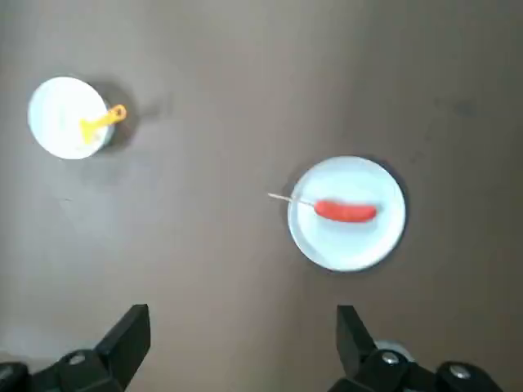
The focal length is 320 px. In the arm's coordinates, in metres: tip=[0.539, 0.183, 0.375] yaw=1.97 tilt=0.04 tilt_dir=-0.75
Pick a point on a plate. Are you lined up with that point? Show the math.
Plate: pixel (347, 248)
Spot straight below the gripper: (266, 201)
Error right in the image ≈ 0.135 m
Error up in the image ≈ -0.081 m
Image right, in the arm's axes = (cos(yaw), sin(yaw)) = (cos(1.97), sin(1.97)) = (-0.389, 0.921)
Image up, in the arm's axes = (-sin(yaw), cos(yaw)) = (-0.921, -0.389)
Move = error right × image right + error up × image up = 0.135 × (-0.389, 0.921) + (-0.081) × (-0.921, -0.389) = (0.022, 0.156) m
Goal = tip + move = (0.539, 0.183) + (0.022, 0.156) = (0.561, 0.339) m
Distance to move = √(0.022² + 0.156²) = 0.158 m
Lined up (within 0.02 m)? 0.158 ≥ 0.02, so no
